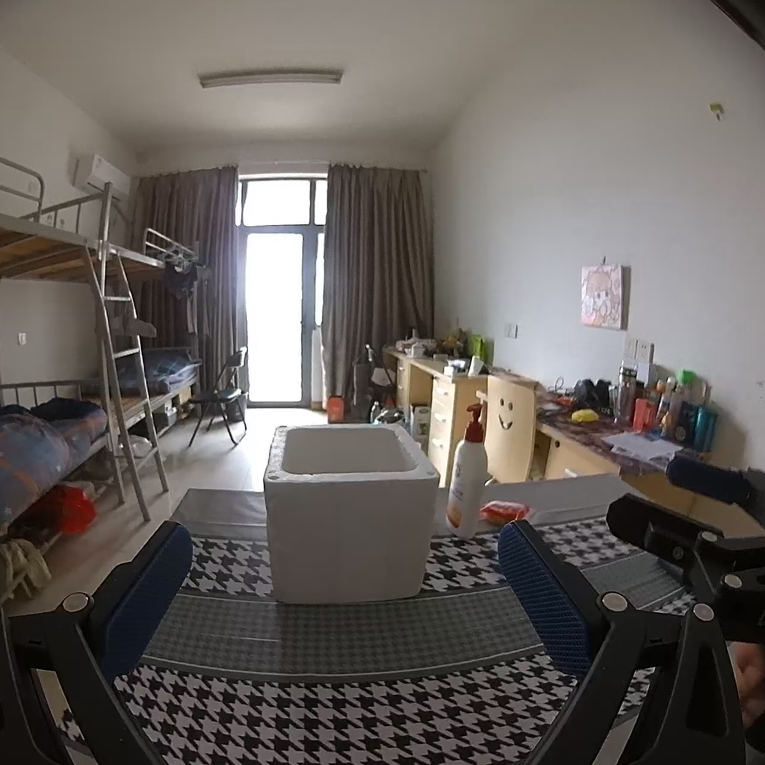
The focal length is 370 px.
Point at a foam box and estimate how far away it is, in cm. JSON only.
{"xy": [350, 520], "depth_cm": 34.1}
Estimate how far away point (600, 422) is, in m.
1.10
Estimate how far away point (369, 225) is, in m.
3.47
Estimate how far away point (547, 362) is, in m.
1.85
